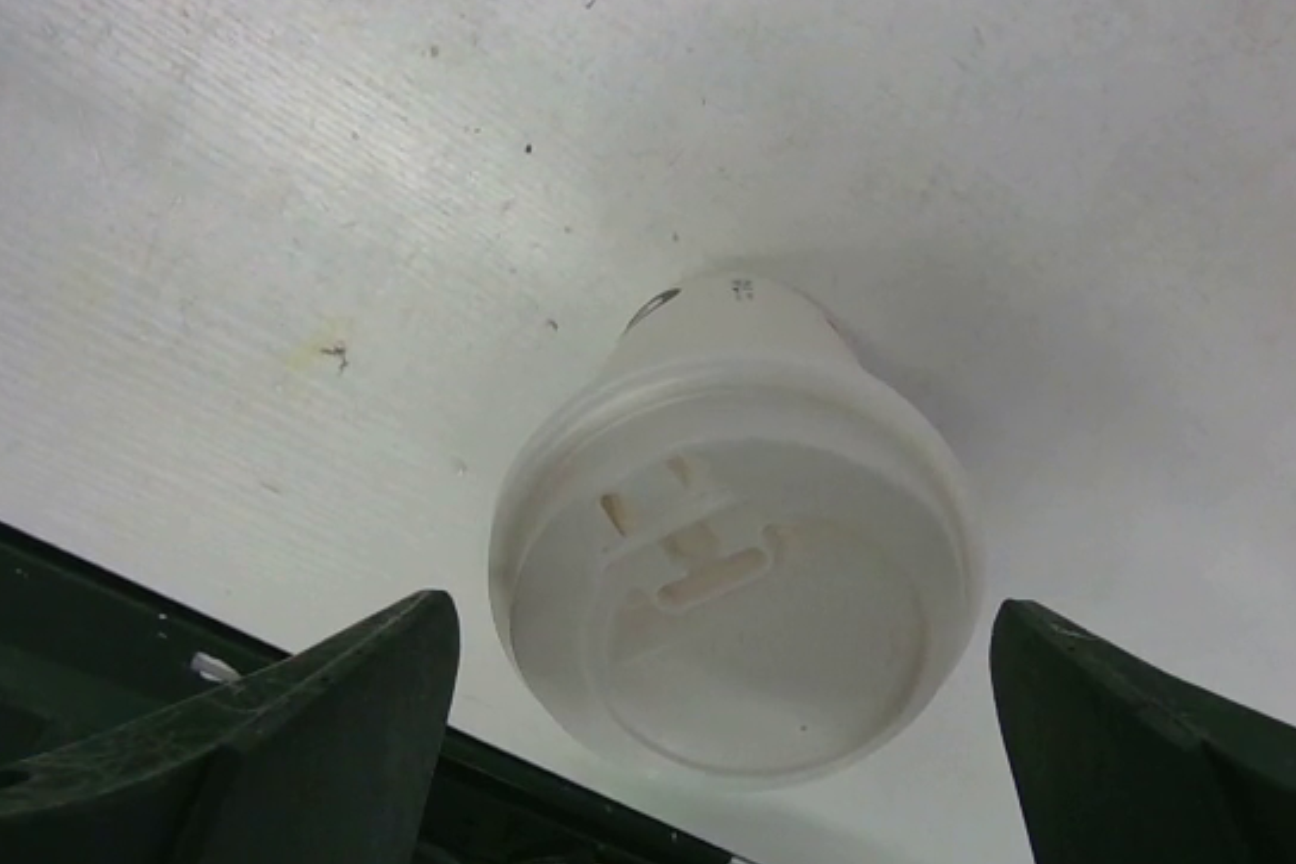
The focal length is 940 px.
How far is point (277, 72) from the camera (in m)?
0.22
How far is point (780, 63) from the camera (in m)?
0.23
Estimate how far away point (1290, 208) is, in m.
0.25
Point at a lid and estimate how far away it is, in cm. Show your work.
Location: (734, 562)
Edges: (491, 571), (977, 571)
Apparent size = 977 - 491 = 486 px
Actual size ≈ 8.2 cm
Distance from the camera = focal length × actual size / apparent size = 940 × 8.2 / 486 = 15.9 cm
